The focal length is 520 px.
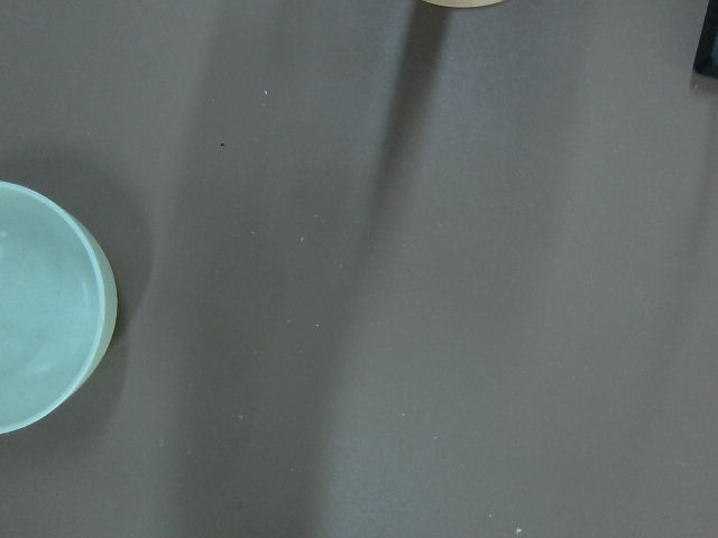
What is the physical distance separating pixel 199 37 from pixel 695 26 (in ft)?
1.034

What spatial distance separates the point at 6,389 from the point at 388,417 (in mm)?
231

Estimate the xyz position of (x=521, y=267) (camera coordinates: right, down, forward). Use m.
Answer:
(0.100, 0.000, 0.324)

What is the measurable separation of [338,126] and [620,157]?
0.179 metres

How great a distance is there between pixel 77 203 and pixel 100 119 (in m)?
0.055

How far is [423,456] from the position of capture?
1.053ft

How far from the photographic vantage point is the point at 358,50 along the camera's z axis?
1.080 feet

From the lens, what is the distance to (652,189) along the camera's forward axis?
1.064ft

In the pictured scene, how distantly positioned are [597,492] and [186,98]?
14.02 inches

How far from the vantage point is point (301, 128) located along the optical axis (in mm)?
328

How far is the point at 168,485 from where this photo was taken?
0.322 meters

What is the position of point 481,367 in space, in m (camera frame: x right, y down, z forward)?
(0.075, 0.062, 0.322)

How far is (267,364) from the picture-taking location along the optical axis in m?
0.324

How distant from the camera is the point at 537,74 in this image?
32.7 centimetres

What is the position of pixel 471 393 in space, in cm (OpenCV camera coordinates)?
(6.9, 7.9, 32.2)

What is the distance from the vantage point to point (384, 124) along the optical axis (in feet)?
1.075

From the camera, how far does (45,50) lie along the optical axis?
332 mm

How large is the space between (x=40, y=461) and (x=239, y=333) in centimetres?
14.8
